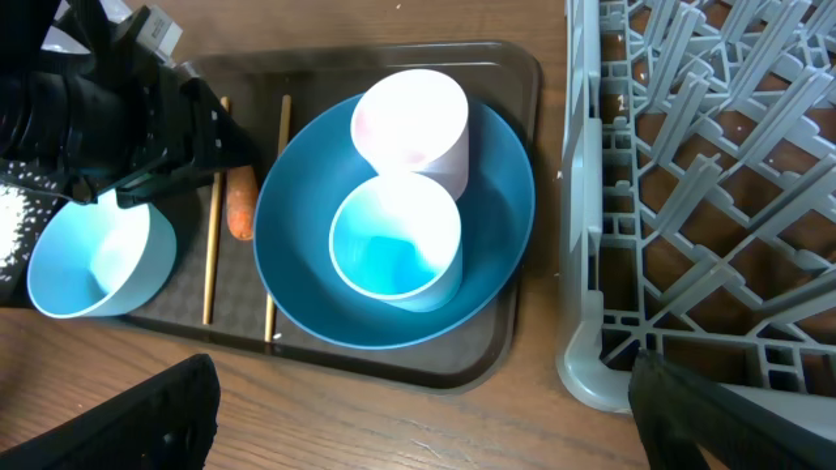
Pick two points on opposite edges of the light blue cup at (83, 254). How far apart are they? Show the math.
Physical size ≈ 11.8 cm
Opposite edges: (31, 258), (175, 249)
Size in pixels = √((175 - 31)² + (258 - 249)²) = 144 px
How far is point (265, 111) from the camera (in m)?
0.424
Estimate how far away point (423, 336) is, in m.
0.251
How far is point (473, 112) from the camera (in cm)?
30.7
